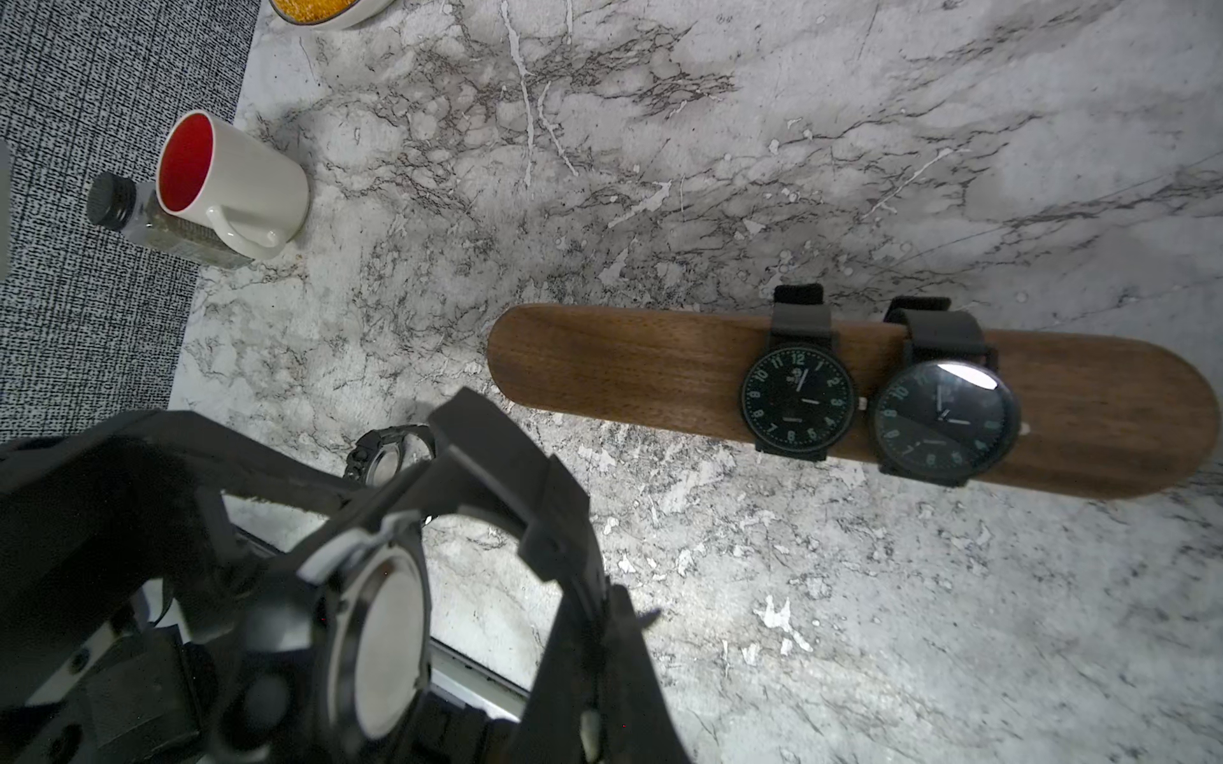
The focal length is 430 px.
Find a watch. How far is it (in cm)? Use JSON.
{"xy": [796, 396], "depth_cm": 15.9}
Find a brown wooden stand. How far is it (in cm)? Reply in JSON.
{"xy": [622, 372], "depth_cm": 19.3}
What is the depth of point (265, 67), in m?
0.481
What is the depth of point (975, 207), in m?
0.221
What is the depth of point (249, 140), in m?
0.379
